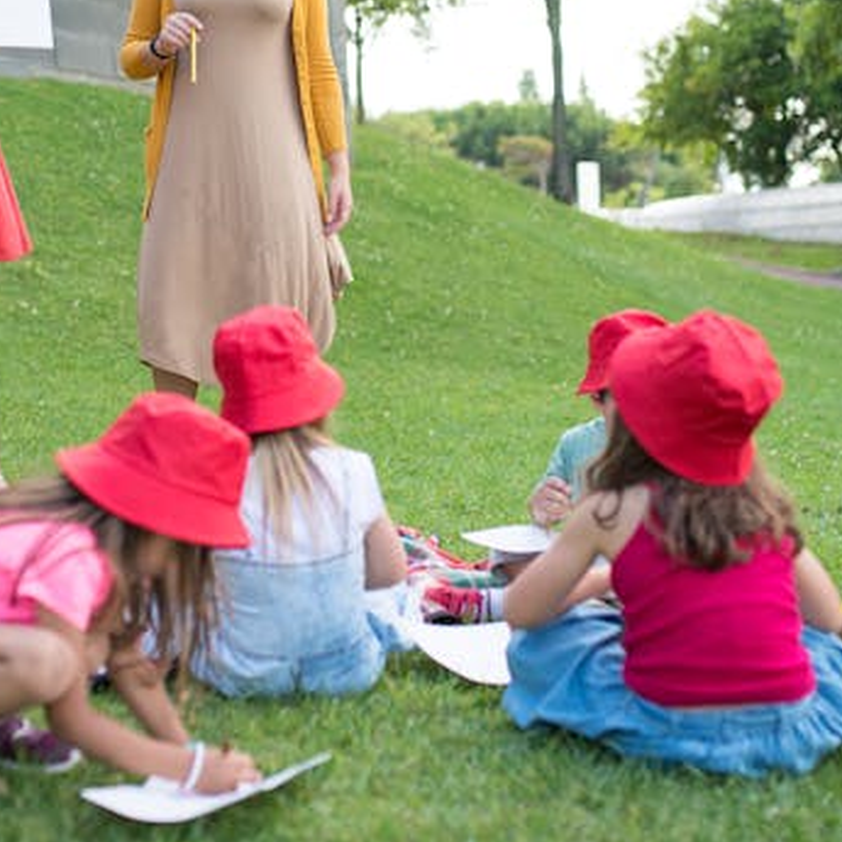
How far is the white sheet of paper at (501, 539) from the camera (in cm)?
463.7
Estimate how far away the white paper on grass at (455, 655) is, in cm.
403.5
